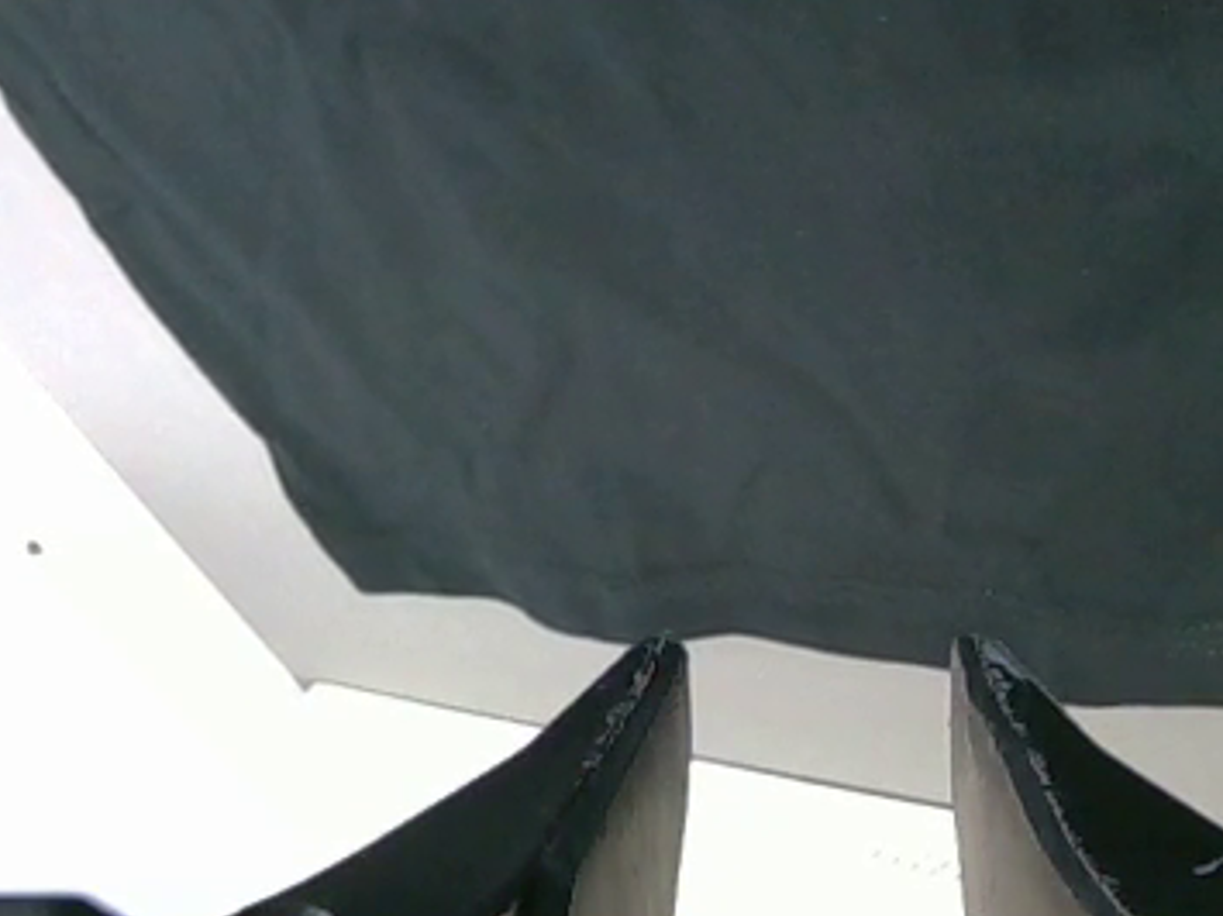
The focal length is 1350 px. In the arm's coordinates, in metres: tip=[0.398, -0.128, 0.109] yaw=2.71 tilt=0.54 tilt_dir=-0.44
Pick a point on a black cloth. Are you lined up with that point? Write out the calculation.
Black cloth: at (1190, 187)
Spot straight below the gripper: (1123, 246)
Offset right in the picture ≈ 0.007 m
Offset up in the picture ≈ 0.013 m
Picture right, in the arm's axes = (cos(yaw), sin(yaw)) = (cos(2.71), sin(2.71)) = (-0.908, 0.418)
Picture up, in the arm's axes = (-sin(yaw), cos(yaw)) = (-0.418, -0.908)
Move = offset right * picture right + offset up * picture up = 0.007 * (-0.908, 0.418) + 0.013 * (-0.418, -0.908) = (-0.012, -0.009) m
New position = tip + move = (0.398, -0.128) + (-0.012, -0.009) = (0.386, -0.137) m
Distance to move = sqrt((-0.012)^2 + (-0.009)^2) = 0.015 m
Lined up (within 0.02 m)? 0.015 < 0.02, so yes
